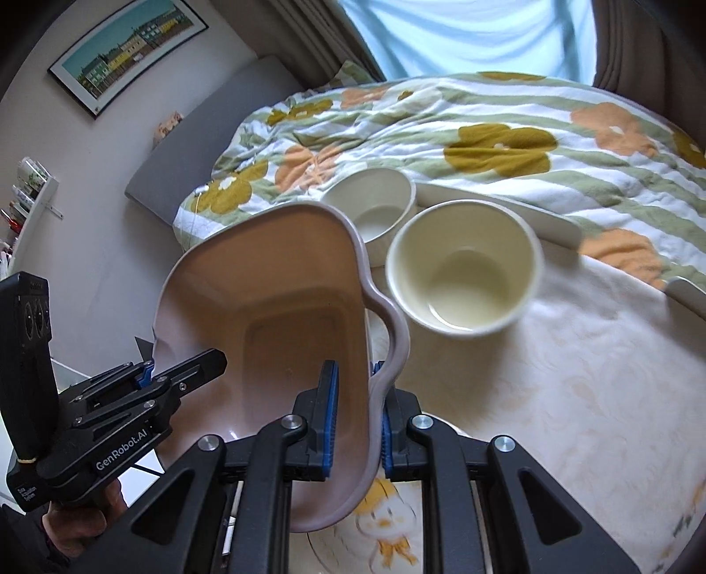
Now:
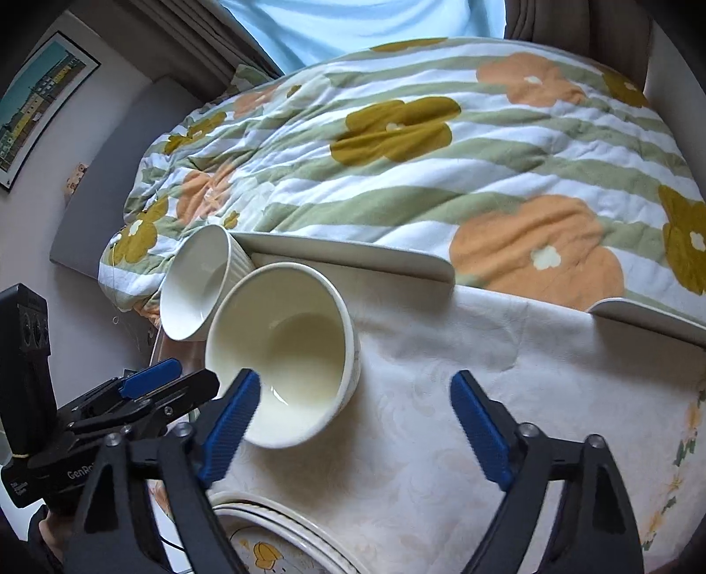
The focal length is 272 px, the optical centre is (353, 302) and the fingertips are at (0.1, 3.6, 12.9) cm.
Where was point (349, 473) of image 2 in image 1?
[490, 396]
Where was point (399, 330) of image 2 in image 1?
[543, 277]
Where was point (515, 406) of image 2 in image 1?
[618, 348]
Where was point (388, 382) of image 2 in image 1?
[533, 315]
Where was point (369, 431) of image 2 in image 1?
[515, 354]
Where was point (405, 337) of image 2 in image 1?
[548, 283]
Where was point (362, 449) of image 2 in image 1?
[506, 372]
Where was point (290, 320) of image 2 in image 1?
[455, 255]
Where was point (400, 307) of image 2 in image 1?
[544, 261]
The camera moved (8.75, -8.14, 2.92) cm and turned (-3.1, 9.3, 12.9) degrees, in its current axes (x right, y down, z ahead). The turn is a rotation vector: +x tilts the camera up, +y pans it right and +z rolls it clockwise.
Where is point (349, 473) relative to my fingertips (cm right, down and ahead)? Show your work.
In image 1: (490, 396)
Lens distortion: too large to triangulate
Depth ≈ 16.3 cm
Right of the camera ≈ -0.2 cm
Down from the camera ≈ 12.0 cm
Offset = (right, down, depth) - fingertips = (-0.2, 12.0, 16.3) - (0.1, 3.6, 12.9) = (-0.3, 8.4, 3.4) cm
Between the fingers? no
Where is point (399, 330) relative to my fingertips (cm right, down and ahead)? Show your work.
In image 1: (543, 277)
Lens distortion: too large to triangulate
Depth ≈ 17.8 cm
Right of the camera = (x - centre x) · depth / focal length = (399 - 353) · 17.8 / 272 = 3.0 cm
Down from the camera = (y - centre y) · depth / focal length = (330 - 302) · 17.8 / 272 = 1.8 cm
Offset = (right, down, depth) - fingertips = (3.0, 1.8, 17.8) - (0.1, 3.6, 12.9) = (2.9, -1.8, 4.9) cm
Between the fingers? no
